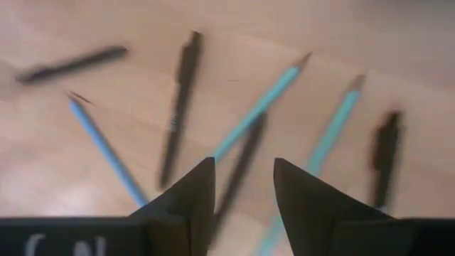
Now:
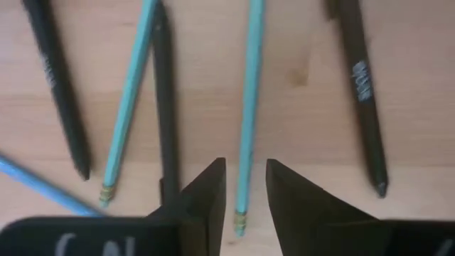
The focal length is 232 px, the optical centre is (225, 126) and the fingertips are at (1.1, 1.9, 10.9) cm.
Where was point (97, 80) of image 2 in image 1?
[200, 135]
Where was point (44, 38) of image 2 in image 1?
[181, 102]
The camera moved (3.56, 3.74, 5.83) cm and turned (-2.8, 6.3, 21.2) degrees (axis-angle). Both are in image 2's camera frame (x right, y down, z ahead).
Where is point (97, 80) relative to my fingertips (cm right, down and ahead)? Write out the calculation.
Same point in image 1: (200, 135)
Lens distortion: small
With the camera's turn undone = (200, 135) rotated by (2.8, -6.3, -21.2) degrees = (177, 137)
Disparity in x = 177 - 97 = 80 px
Pixels from centre = 177 - 225 = -48 px
Depth = (focal length × move right - pixels from centre × move ahead) / disparity = (232 × 3.56 - (-48) × 5.83) / 80 = (825.92 - (-279.84)) / 80 = 1105.76 / 80 = 13.8 cm
Right of the camera = (x - centre x) × depth / focal length = (97 - 225) × 13.8 / 232 = -7.6 cm
Down from the camera = (y - centre y) × depth / focal length = (80 - 126) × 13.8 / 232 = -2.7 cm
From the fingertips = (right, down, depth) - fingertips = (-7.6, -2.7, 13.8) - (1.1, 1.9, 10.9) = (-8.7, -4.6, 2.9) cm
Would the fingertips close on that exact spot? no
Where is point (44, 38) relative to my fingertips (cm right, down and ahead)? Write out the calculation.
Same point in image 1: (181, 102)
Lens distortion: small
With the camera's turn undone = (181, 102) rotated by (2.8, -6.3, -21.2) degrees = (146, 113)
Disparity in x = 146 - 44 = 102 px
Pixels from centre = 146 - 225 = -79 px
Depth = (focal length × move right - pixels from centre × move ahead) / disparity = (232 × 3.56 - (-79) × 5.83) / 102 = (825.92 - (-460.57)) / 102 = 1286.49 / 102 = 12.6 cm
Right of the camera ≈ -10.0 cm
Down from the camera ≈ -4.9 cm
From the fingertips = (right, down, depth) - fingertips = (-10.0, -4.9, 12.6) - (1.1, 1.9, 10.9) = (-11.1, -6.8, 1.7) cm
Would the fingertips close on that exact spot? no
